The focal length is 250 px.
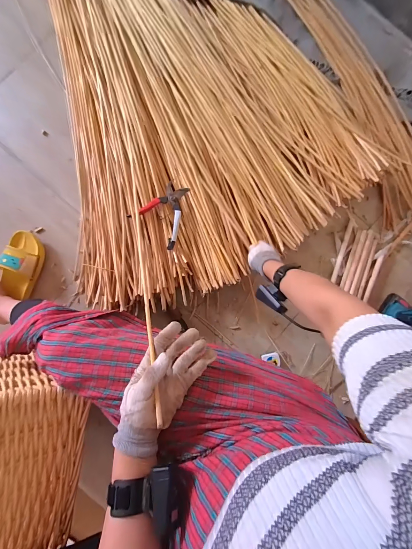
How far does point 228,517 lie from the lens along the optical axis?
22.0cm

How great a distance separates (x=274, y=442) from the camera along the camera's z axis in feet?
1.07

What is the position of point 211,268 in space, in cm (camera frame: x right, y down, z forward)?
(1.4, -1.6, 69.8)

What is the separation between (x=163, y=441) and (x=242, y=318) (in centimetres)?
45.8

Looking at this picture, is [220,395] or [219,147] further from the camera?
[219,147]

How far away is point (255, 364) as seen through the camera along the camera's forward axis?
1.554 feet

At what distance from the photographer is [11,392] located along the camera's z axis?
39.9cm

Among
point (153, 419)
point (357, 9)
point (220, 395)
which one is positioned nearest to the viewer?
point (153, 419)

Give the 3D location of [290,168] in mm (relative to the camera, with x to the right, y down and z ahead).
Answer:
(260, -325, 758)

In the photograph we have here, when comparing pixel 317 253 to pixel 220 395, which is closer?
pixel 220 395

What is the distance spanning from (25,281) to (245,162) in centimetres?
73.5

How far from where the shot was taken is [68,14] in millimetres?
759

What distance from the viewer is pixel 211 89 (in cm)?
73.6

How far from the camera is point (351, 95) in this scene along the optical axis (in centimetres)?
85.3

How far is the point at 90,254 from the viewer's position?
0.74 metres

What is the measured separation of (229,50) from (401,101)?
621 millimetres

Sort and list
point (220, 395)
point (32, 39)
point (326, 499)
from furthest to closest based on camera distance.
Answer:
point (32, 39)
point (220, 395)
point (326, 499)

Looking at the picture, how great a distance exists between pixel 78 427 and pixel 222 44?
1.10 m

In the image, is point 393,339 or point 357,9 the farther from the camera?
point 357,9

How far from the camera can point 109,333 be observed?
1.439 ft

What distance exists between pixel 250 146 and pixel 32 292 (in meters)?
0.78

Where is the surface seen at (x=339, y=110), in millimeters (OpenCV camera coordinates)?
(419, -516, 774)

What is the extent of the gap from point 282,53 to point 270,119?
222mm
